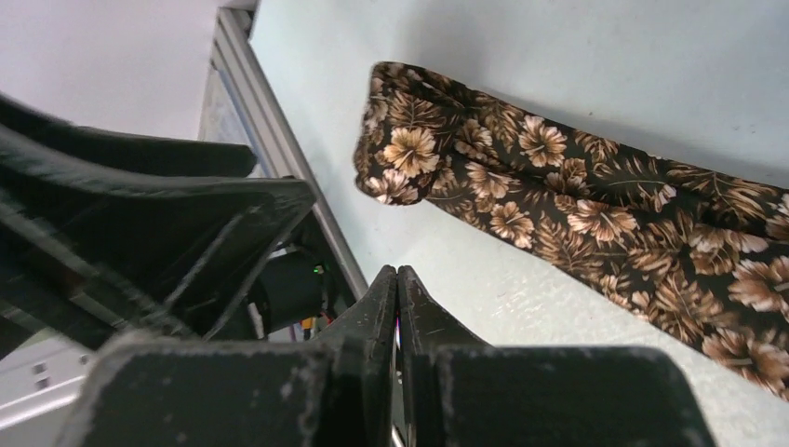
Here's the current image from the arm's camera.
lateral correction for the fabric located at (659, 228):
Right
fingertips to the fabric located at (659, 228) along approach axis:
0.007 m
